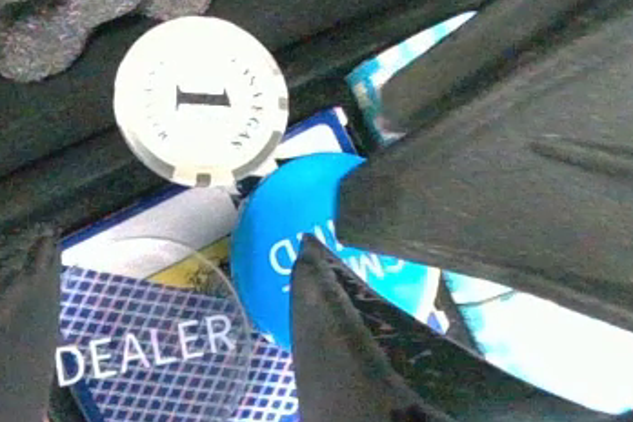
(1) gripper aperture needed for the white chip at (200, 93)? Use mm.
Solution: around 40 millimeters
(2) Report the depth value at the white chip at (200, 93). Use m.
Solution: around 0.177 meters
